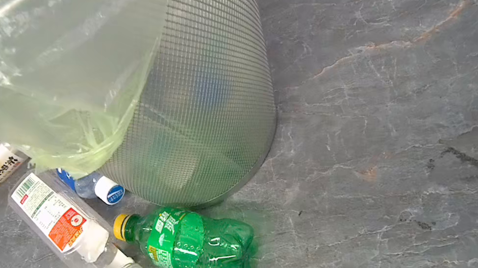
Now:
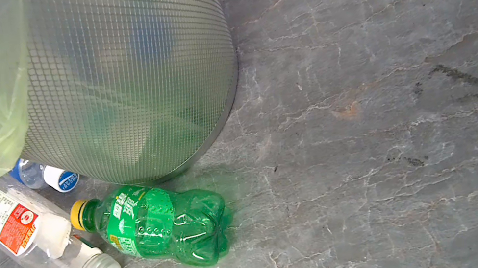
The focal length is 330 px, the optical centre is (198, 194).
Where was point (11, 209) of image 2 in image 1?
[63, 211]
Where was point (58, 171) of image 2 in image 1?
[110, 185]
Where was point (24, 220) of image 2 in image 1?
[74, 222]
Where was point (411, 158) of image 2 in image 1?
[420, 222]
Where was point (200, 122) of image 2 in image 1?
[240, 163]
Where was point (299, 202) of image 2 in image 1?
[318, 245]
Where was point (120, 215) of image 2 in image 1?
[161, 230]
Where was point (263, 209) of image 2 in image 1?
[284, 246]
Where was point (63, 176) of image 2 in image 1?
[112, 190]
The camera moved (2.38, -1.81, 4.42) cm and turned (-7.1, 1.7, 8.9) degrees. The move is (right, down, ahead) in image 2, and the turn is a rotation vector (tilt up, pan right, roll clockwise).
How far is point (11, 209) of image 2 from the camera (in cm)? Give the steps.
Same point in image 1: (63, 211)
Lens distortion: small
Without the rotation = (63, 211) rotated by (7.1, -1.7, -8.9) degrees = (53, 192)
Shift in x = 53 − 11 = 42 px
Pixels from centre = 53 − 198 = -145 px
Depth = (focal length × move right − pixels from centre × move ahead) ÷ shift = (330 × 2.38 − (-145) × 4.42) ÷ 42 = (785.4 − (-640.9)) ÷ 42 = 1426.3 ÷ 42 = 34.0 cm
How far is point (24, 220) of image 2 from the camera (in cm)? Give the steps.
Same point in image 1: (74, 222)
Lens distortion: small
Without the rotation = (74, 222) rotated by (7.1, -1.7, -8.9) degrees = (66, 201)
Shift in x = 66 − 24 = 42 px
Pixels from centre = 66 − 198 = -132 px
Depth = (focal length × move right − pixels from centre × move ahead) ÷ shift = (330 × 2.38 − (-132) × 4.42) ÷ 42 = (785.4 − (-583.44)) ÷ 42 = 1368.84 ÷ 42 = 32.6 cm
